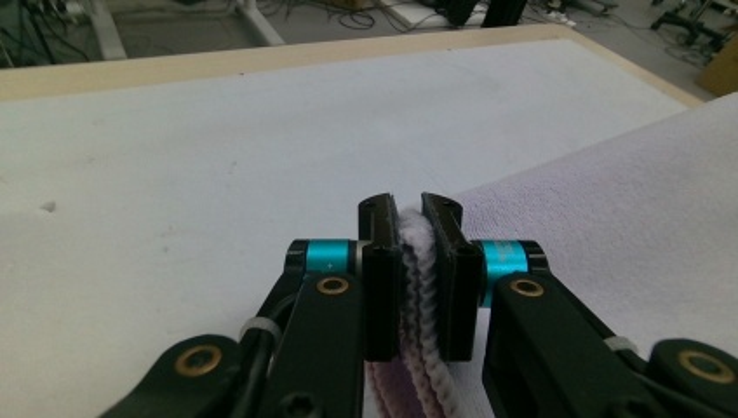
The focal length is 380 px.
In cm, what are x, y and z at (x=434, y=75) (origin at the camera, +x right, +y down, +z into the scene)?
(5.5, -11.4, 32.2)

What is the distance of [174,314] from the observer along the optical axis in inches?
5.81

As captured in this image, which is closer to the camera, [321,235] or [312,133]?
[321,235]

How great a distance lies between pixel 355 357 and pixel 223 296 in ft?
0.39

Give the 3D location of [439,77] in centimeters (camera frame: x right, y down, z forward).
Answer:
(6.0, -11.2, 32.2)

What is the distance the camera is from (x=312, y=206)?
0.651 ft

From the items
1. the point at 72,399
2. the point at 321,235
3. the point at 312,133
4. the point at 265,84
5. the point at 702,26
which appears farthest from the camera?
the point at 702,26

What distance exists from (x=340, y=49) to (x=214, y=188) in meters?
0.22

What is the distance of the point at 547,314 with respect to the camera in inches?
2.53

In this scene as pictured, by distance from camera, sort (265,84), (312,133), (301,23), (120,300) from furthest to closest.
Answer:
(301,23) > (265,84) > (312,133) > (120,300)

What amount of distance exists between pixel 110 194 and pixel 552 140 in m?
0.29

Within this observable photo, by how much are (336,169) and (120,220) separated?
0.11 metres

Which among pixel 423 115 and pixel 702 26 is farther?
pixel 702 26

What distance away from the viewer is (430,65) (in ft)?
1.10

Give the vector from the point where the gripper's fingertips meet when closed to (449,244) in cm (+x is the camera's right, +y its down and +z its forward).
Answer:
(0.8, 0.0, -3.1)

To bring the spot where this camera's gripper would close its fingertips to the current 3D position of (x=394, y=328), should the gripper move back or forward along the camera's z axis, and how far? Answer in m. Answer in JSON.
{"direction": "back", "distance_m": 0.032}

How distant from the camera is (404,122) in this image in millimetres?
266

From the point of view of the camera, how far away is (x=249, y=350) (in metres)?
0.06

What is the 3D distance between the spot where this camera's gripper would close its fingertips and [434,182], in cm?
12.1

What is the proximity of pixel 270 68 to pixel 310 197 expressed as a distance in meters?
0.14

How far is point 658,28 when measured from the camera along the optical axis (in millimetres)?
2902

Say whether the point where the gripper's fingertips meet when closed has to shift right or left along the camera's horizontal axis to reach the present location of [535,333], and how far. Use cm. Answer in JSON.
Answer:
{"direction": "right", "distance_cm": 1.7}

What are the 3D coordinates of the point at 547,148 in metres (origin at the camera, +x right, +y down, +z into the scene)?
(0.131, -0.044, 0.276)

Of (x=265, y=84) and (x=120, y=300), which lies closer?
(x=120, y=300)

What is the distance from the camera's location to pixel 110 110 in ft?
0.72

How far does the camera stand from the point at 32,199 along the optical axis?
0.17 metres

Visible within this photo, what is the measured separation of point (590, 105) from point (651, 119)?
0.06 metres
